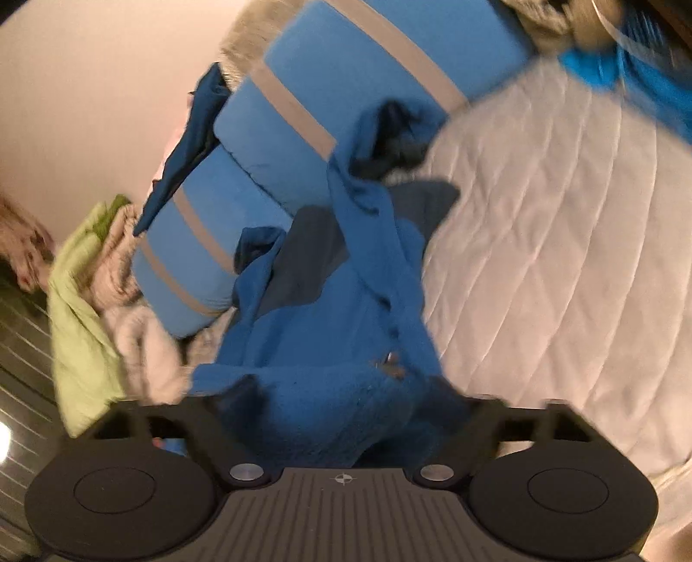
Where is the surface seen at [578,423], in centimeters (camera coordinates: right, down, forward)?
(6.5, 3.4, 6.7)

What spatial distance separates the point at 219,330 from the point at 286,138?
544 mm

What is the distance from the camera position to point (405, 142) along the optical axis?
1.429 ft

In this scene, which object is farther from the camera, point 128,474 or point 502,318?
point 502,318

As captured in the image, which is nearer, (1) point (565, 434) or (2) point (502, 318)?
(1) point (565, 434)

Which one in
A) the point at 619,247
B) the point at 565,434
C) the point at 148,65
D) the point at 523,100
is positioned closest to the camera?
the point at 565,434

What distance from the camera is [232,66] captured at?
54.7cm

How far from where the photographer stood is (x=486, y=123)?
355 millimetres

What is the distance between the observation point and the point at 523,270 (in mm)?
237

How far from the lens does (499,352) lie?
0.222 m

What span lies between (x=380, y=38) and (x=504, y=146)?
0.264 meters

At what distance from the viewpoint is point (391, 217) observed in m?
0.350

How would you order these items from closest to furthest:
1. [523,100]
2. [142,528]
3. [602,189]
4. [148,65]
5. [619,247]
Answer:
[142,528] → [619,247] → [602,189] → [523,100] → [148,65]

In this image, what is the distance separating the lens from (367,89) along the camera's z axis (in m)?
0.435

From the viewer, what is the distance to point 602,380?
150 millimetres

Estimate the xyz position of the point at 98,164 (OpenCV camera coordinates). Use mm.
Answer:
(-967, -535, 907)

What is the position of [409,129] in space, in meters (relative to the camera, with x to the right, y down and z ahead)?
(0.097, -0.257, 0.429)

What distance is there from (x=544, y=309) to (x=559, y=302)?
1.3 cm

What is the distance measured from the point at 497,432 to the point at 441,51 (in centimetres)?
51.1

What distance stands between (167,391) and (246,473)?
93.4 centimetres

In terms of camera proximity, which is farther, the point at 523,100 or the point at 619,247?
the point at 523,100

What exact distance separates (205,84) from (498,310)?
2.422 feet

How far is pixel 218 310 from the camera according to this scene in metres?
0.857
